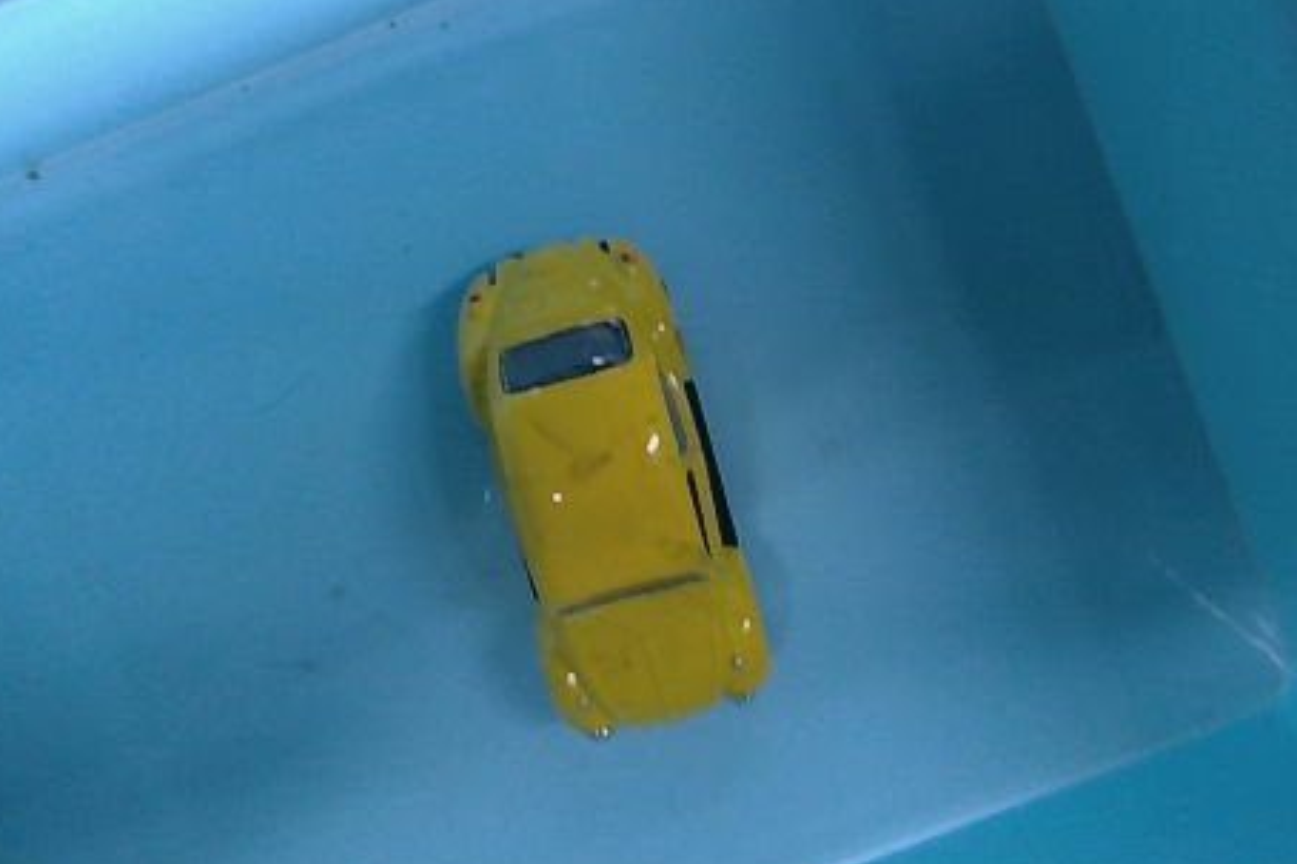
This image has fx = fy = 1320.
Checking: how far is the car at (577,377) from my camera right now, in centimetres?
26.0 centimetres.
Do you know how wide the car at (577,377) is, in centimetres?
Maybe 4.6 centimetres.
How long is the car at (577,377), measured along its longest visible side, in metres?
Estimated 0.102 metres.
